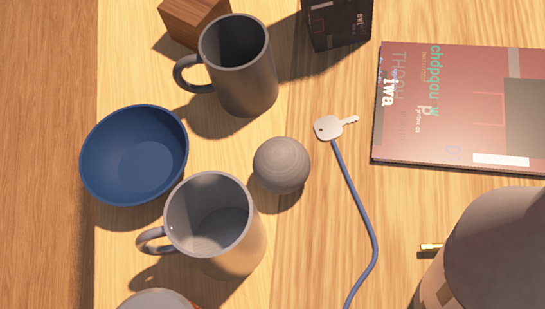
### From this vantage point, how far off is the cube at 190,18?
Looks like 55.1 centimetres.

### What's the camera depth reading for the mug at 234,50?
Close to 55.1 centimetres.

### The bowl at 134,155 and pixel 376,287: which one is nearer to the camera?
That's pixel 376,287.

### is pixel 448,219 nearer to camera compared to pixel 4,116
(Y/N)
Y

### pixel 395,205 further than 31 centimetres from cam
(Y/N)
Y

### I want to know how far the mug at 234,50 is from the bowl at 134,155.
My estimate is 15.6 centimetres.

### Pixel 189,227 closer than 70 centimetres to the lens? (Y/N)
Y

